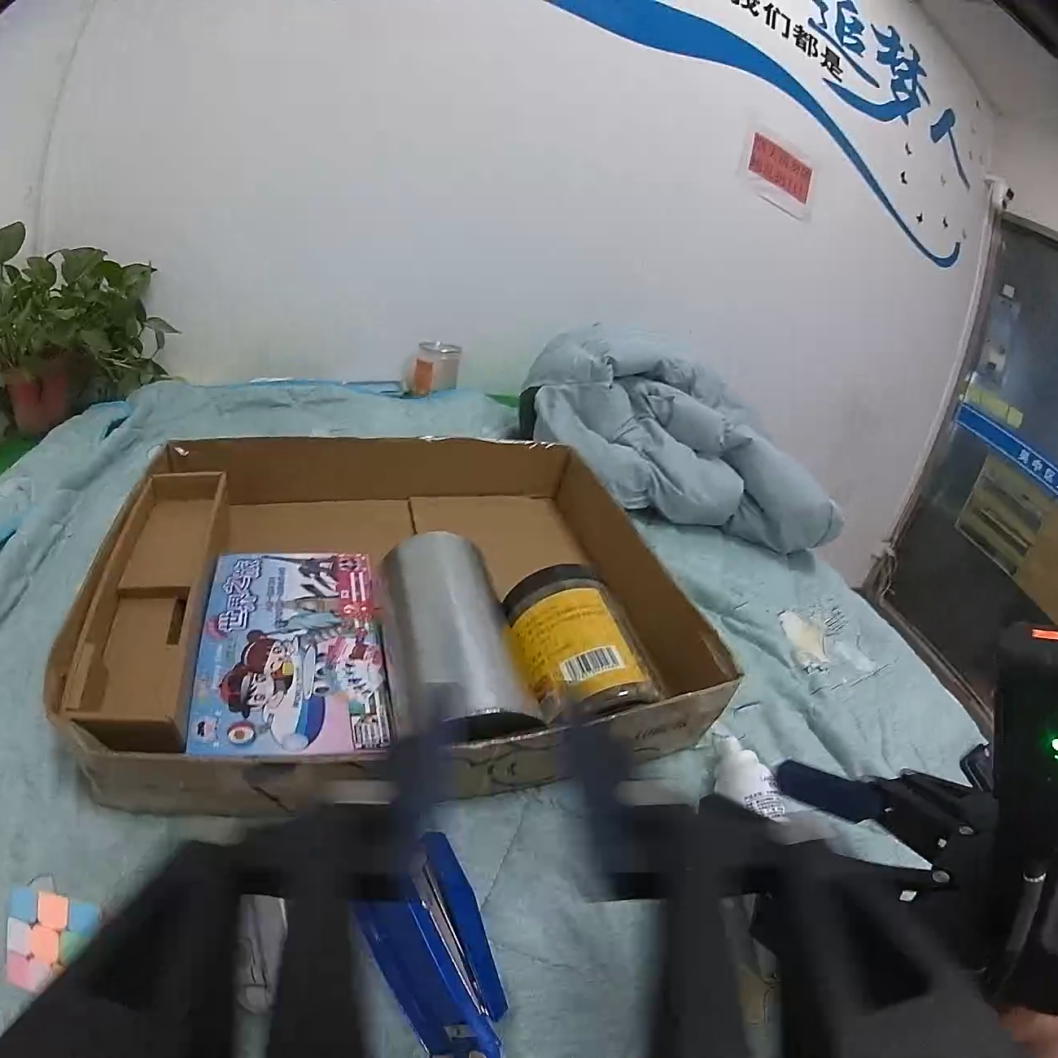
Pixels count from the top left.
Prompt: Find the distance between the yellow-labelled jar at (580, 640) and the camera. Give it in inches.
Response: 12.3

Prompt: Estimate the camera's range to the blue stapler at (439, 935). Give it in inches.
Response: 7.4

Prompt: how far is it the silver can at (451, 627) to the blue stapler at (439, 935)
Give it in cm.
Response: 17.8

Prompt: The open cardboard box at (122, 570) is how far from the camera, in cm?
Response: 31.2

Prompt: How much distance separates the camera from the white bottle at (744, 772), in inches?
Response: 12.2

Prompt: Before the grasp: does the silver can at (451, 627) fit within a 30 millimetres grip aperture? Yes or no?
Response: No.

